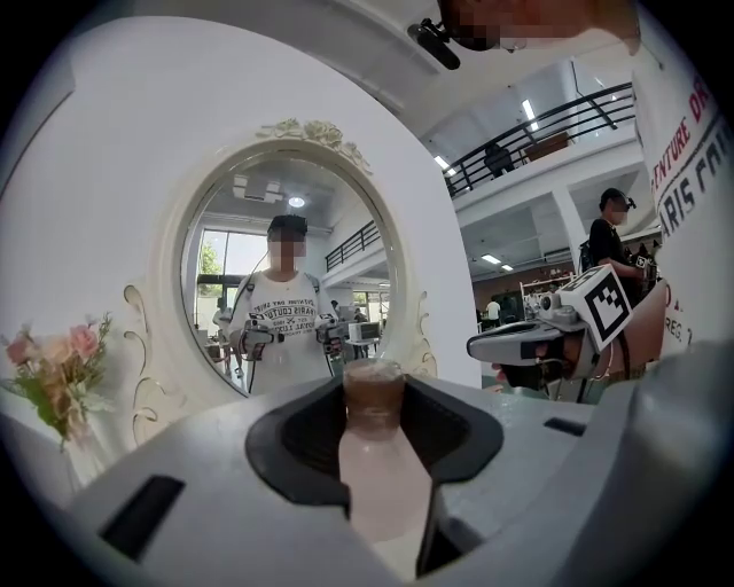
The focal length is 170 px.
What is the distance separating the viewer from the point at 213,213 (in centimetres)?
23.8

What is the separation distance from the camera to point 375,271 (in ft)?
1.420

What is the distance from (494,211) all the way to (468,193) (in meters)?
0.549

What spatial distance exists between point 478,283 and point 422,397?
6.580 m

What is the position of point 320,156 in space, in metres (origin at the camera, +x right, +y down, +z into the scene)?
(-0.123, -0.350, 0.372)

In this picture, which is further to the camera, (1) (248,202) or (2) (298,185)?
(2) (298,185)

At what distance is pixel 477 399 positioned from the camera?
5.9cm

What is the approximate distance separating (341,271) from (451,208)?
0.850 metres

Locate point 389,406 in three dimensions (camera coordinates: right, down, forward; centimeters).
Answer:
(1.2, 6.3, 8.5)

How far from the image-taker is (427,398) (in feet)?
0.228

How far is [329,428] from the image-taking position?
7.4 centimetres

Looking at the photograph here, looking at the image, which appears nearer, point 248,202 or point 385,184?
point 248,202

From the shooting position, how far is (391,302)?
17.15 inches

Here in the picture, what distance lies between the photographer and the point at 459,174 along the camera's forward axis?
2888 millimetres

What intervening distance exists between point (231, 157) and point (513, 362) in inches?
21.03

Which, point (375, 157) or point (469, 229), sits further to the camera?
point (469, 229)

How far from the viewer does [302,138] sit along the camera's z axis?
31.1 centimetres
